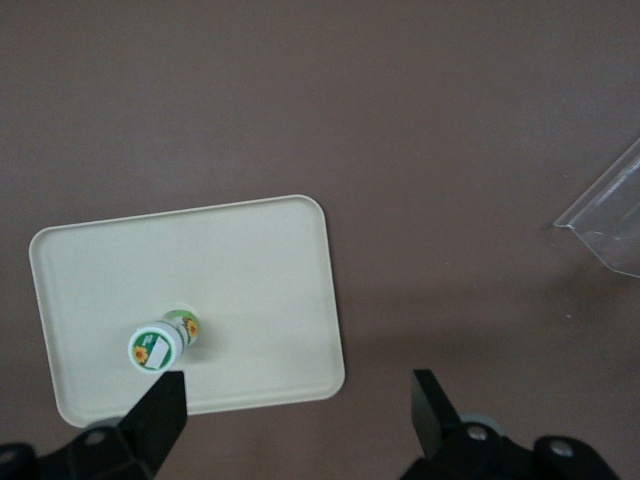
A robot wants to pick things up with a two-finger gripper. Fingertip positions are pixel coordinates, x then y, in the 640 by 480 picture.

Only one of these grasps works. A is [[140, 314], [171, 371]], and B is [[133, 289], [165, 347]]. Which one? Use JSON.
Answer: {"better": "A", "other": "finger_hits_object"}

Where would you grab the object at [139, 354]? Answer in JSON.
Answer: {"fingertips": [[142, 312], [175, 370]]}

